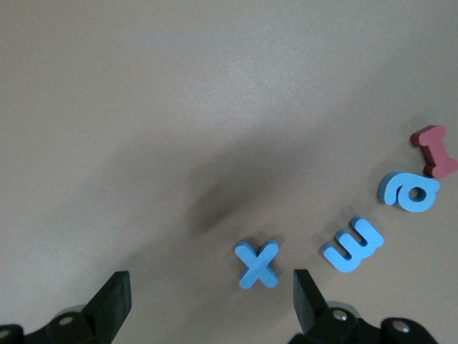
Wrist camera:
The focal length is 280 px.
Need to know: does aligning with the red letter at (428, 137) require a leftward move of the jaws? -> no
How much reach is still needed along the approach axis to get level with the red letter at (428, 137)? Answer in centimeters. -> 1.6 cm
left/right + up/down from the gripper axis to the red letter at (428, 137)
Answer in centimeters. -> 13.5 cm right, 8.0 cm up
